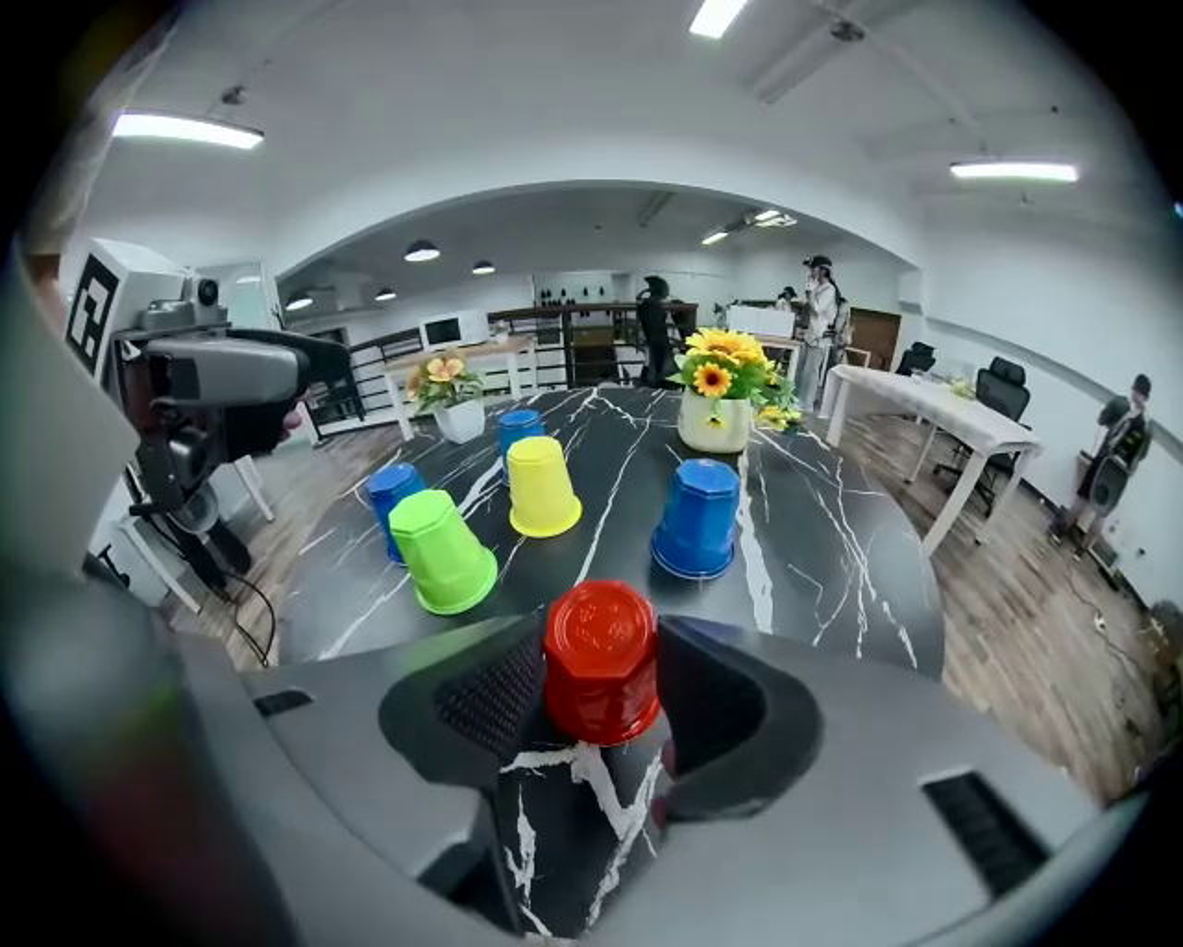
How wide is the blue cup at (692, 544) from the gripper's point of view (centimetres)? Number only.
5.4
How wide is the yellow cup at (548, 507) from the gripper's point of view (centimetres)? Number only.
5.5
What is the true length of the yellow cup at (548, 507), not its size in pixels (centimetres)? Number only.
9.3
